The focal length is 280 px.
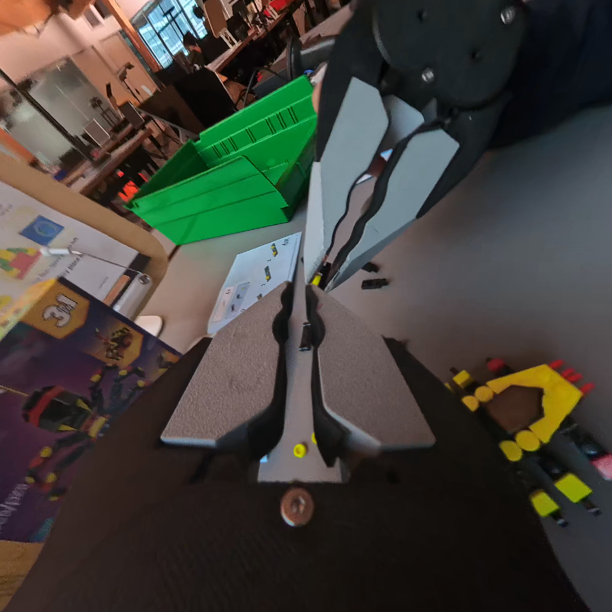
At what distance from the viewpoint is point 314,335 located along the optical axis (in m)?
0.106

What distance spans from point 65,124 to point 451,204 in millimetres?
6858

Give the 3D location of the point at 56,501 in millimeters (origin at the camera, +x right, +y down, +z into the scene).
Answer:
(-161, 125, 174)

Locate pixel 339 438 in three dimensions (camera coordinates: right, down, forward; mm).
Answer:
(8, 33, 69)

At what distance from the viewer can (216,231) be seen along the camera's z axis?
17.80 inches

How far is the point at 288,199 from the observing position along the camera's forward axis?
35.3 centimetres

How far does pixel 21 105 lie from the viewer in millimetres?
4743

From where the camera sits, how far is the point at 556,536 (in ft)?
0.387

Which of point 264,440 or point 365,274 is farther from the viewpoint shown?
point 365,274

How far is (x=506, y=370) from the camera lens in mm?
151

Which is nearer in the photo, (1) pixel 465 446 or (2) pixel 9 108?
(1) pixel 465 446

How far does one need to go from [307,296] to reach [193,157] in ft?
1.878

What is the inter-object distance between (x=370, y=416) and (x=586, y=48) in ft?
1.082

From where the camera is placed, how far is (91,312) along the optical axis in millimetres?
207

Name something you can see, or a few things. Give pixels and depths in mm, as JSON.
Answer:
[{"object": "open paper instruction booklet", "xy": [256, 277], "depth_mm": 336}, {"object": "green plastic bin", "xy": [227, 194], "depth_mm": 367}]

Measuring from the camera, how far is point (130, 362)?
227 mm

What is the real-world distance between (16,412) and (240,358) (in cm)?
17.9

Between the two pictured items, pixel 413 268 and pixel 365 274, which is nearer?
pixel 413 268
